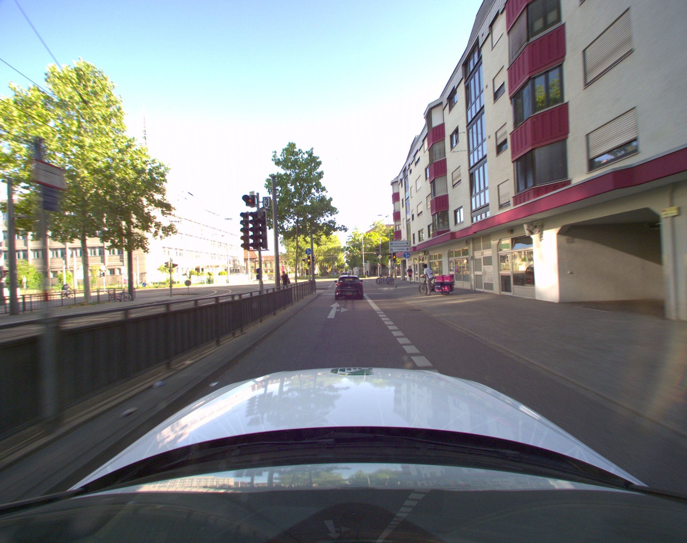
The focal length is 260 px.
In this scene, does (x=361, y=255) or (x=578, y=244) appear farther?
(x=361, y=255)

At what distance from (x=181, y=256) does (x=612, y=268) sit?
87489mm

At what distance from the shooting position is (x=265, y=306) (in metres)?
8.11

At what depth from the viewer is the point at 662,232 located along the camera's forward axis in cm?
659

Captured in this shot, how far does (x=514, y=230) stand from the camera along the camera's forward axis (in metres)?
12.4

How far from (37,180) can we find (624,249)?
15387mm

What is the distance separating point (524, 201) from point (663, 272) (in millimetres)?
4882

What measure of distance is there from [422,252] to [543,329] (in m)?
21.2

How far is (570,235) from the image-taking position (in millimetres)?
9911

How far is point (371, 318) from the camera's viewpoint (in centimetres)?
875

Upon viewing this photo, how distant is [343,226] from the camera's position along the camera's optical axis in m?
17.0

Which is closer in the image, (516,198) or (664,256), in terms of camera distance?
(664,256)

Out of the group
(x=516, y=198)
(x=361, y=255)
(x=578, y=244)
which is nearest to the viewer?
(x=578, y=244)

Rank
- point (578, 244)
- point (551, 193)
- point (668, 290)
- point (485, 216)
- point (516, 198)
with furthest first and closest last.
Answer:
1. point (485, 216)
2. point (516, 198)
3. point (578, 244)
4. point (551, 193)
5. point (668, 290)

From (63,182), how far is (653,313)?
39.5 ft

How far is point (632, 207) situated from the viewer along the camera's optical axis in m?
7.25

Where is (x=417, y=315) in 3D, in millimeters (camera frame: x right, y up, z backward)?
(2437, -1587, -9103)

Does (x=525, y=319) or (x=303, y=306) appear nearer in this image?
(x=525, y=319)

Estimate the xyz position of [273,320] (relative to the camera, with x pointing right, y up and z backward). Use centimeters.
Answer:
(-237, -157, -812)

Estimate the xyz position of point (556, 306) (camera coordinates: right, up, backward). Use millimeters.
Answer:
(7376, -1259, -9098)

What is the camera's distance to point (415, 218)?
2921 cm

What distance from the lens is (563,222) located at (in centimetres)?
958

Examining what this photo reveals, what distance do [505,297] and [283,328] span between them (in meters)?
10.4
